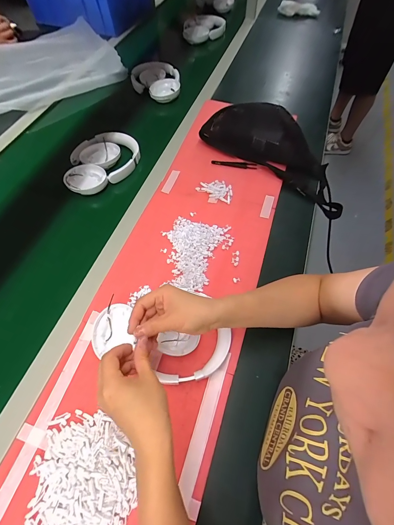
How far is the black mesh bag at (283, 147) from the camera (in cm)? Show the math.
Edges: (202, 125), (342, 211)
Actual span ≈ 40.8 cm
Span in the image = √((342 - 202)² + (211 - 125)²) = 164 px
Focal length ≈ 270 px
Depth = focal length × actual span / span in the image = 270 × 40.8 / 164 = 67.2 cm
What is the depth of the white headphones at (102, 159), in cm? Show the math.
Edges: (63, 183), (138, 144)
Actual span ≈ 21.1 cm
Span in the image = √((138 - 63)² + (183 - 144)²) = 85 px
Depth = focal length × actual span / span in the image = 270 × 21.1 / 85 = 67.0 cm
